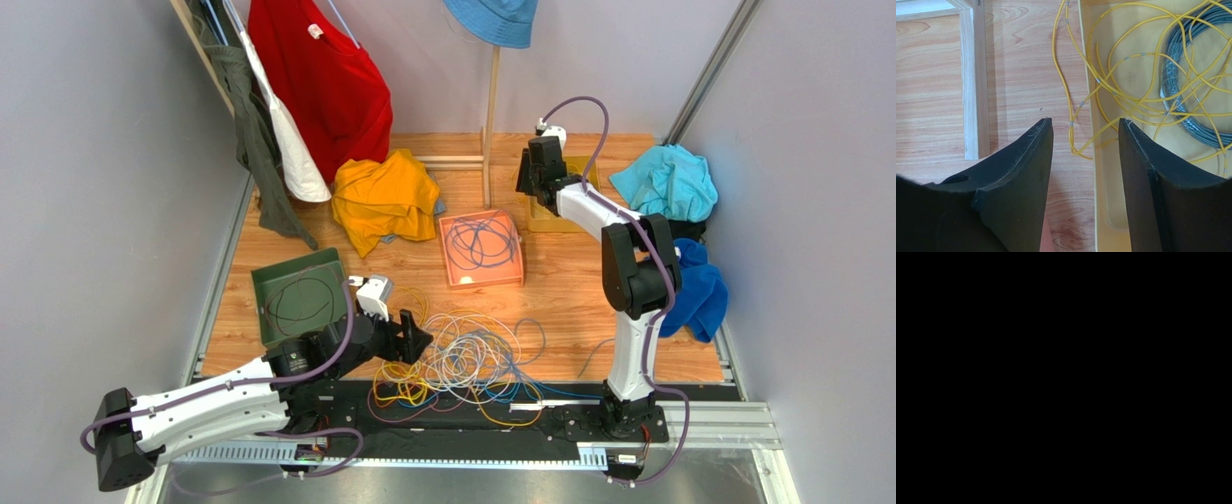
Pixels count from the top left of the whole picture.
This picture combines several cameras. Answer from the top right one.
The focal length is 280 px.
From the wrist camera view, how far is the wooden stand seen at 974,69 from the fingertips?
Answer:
roughly 12.5 cm
